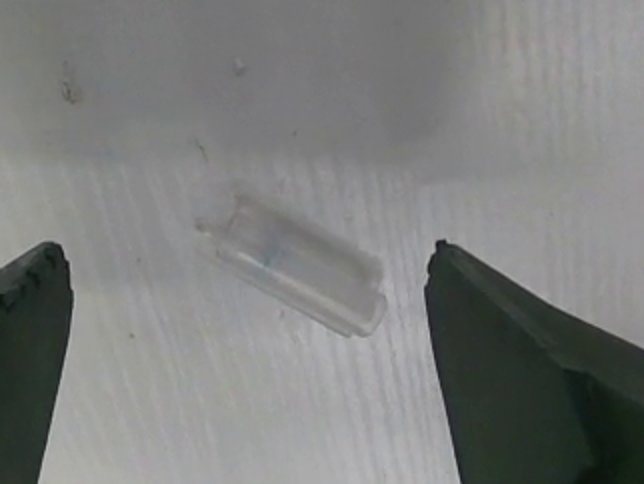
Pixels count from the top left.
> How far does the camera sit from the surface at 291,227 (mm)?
176 millimeters.
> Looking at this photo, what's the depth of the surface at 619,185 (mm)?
169 millimeters.
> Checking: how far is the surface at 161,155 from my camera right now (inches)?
6.5 inches.
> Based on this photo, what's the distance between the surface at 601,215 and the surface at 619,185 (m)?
0.008 meters.
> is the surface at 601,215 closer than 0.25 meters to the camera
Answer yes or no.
Yes.
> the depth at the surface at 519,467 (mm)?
104 millimeters.
